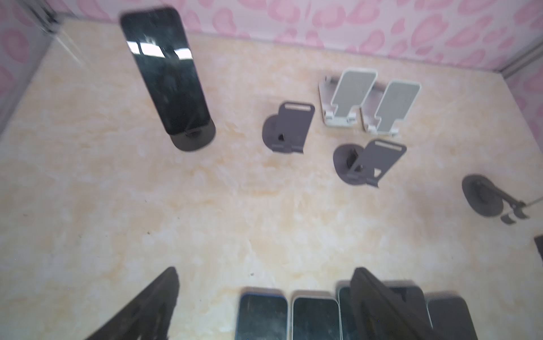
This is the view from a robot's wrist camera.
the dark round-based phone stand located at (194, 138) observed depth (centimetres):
35.6
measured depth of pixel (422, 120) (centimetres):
43.7
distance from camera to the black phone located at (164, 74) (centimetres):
26.0
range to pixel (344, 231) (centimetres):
33.2
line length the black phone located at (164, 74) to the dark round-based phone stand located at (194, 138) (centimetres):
11.7
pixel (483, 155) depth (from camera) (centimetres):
42.3
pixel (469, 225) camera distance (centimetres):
36.2
